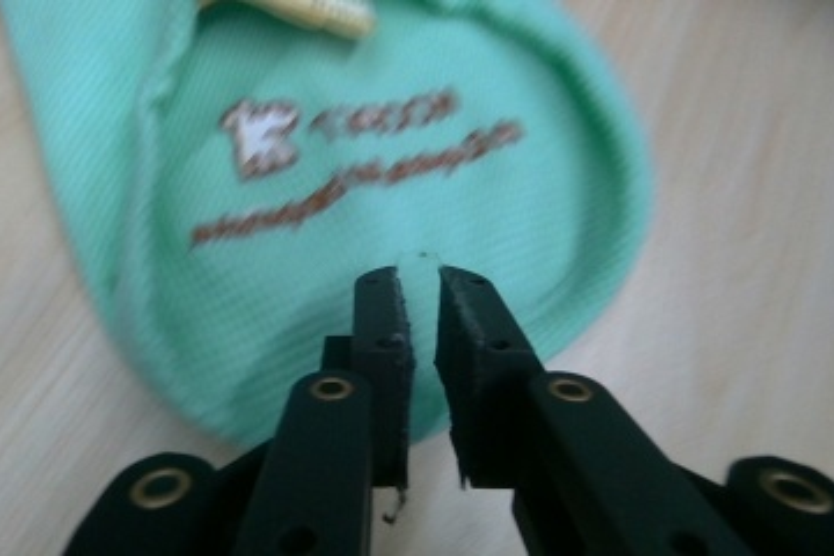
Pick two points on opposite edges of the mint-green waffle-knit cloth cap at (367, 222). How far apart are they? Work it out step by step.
Actual size ≈ 15.6 cm
Edge pixels: (66, 222), (645, 222)
Size in the image = 645 − 66 = 579 px
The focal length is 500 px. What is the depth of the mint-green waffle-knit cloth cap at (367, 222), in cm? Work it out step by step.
Distance from the camera = focal length × actual size / size in the image = 500 × 15.6 / 579 = 13.5 cm
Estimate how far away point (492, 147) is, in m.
0.147
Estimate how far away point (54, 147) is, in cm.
12.6
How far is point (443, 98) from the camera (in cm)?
14.9
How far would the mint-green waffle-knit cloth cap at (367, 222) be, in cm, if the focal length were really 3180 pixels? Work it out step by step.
Distance from the camera = focal length × actual size / size in the image = 3180 × 15.6 / 579 = 85.7 cm
